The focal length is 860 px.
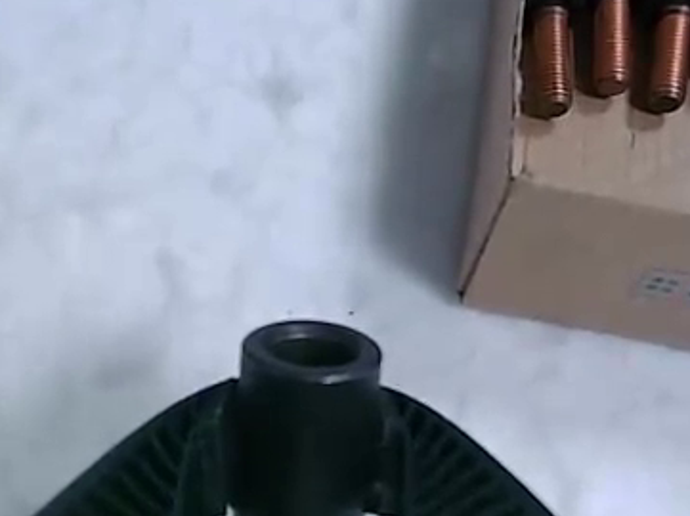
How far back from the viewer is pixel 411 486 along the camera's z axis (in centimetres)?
10.7

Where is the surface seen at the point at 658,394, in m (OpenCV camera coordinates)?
(0.070, 0.031, 0.193)

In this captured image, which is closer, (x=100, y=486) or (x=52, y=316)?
(x=100, y=486)

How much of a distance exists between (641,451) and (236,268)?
10.0cm

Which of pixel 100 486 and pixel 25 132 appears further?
pixel 25 132

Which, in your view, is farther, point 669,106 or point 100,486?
point 669,106

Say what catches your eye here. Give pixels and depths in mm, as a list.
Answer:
- matte black cylindrical sleeve (302, 478): 118 mm
- cardboard box (675, 268): 166 mm

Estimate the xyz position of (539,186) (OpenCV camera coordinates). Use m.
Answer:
(0.035, -0.013, 0.154)

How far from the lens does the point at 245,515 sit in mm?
124

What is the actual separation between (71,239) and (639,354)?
0.136m

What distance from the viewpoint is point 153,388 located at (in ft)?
0.623

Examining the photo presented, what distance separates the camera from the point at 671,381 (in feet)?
0.638

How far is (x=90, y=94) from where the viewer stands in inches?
9.07

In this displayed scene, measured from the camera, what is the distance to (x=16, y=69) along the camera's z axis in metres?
0.234

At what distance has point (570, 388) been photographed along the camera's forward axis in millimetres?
192

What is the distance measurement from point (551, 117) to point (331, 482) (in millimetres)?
132

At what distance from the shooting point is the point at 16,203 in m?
0.213

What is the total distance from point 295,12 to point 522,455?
13.9 centimetres
